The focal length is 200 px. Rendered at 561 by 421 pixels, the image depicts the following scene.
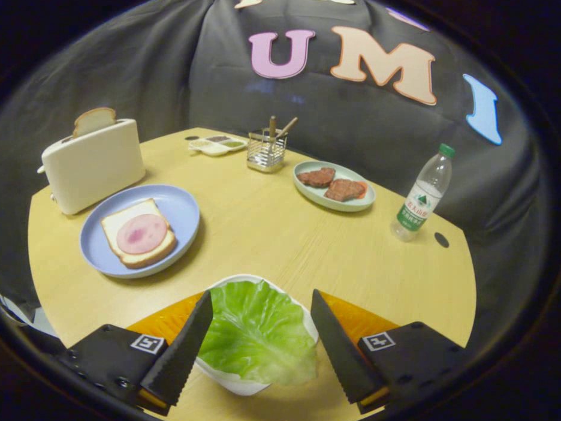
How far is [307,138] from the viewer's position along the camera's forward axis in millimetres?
690

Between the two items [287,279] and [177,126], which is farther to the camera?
[177,126]

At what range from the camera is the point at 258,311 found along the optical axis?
18.7cm

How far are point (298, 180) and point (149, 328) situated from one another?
395 millimetres

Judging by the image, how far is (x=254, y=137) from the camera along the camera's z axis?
0.44m

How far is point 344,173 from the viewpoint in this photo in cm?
52.5

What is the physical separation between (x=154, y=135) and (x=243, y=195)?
2.578 feet

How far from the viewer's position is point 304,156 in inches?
25.11

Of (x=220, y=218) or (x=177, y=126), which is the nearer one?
(x=220, y=218)

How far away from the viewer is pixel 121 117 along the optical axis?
57.3 cm

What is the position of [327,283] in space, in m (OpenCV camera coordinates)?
(0.070, 0.119, 0.261)

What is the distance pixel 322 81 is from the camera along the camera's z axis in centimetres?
53.2

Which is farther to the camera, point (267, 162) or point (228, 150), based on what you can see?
point (228, 150)

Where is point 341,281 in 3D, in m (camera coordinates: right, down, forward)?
(0.093, 0.119, 0.265)

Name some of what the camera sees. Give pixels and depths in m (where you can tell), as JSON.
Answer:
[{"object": "leafy greens", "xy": [256, 332], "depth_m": 0.165}, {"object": "tabletop", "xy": [267, 230], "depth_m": 0.332}, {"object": "blue plate", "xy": [177, 206], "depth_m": 0.314}, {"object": "white tray", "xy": [237, 383]}, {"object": "toaster", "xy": [93, 164]}]

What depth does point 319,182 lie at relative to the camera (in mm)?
454

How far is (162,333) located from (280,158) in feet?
1.64

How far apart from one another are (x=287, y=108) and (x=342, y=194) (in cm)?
47.7
